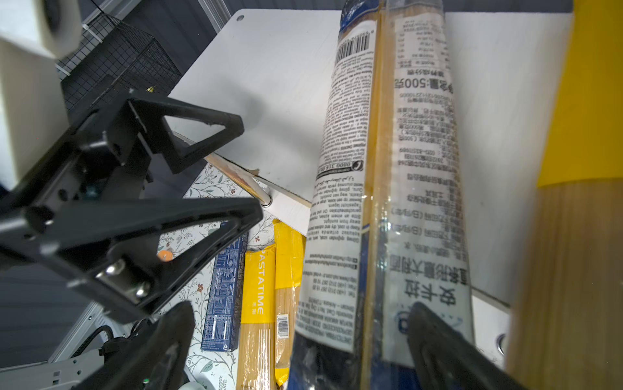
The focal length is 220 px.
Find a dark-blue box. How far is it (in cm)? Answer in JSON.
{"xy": [221, 328], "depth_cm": 46.3}
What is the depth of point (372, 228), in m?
0.112
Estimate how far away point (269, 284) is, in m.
0.473
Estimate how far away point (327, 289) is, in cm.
10.8
